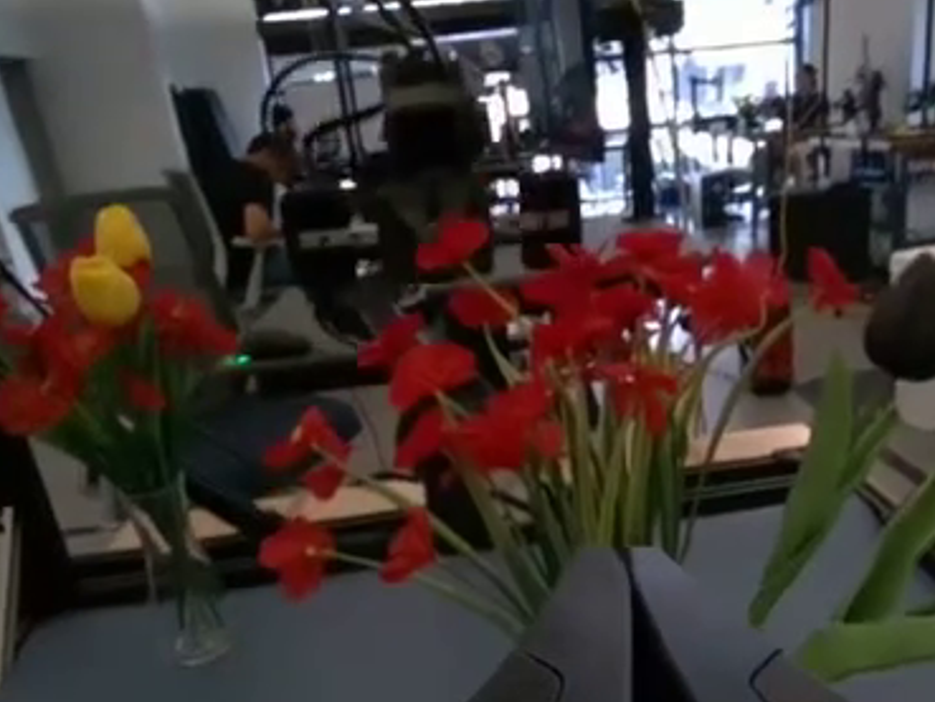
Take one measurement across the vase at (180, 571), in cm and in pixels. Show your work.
Real size ≈ 5.3 cm
Edge pixels: (148, 584), (210, 561)
Size in pixels = √((210 − 148)² + (584 − 561)²) = 66 px
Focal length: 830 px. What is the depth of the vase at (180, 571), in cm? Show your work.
Depth = focal length × real size / size in pixels = 830 × 5.3 / 66 = 66.7 cm
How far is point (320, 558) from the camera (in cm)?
36.1
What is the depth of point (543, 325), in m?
0.33
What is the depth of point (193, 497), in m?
0.68
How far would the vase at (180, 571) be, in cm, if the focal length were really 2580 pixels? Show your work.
Depth = focal length × real size / size in pixels = 2580 × 5.3 / 66 = 207.2 cm
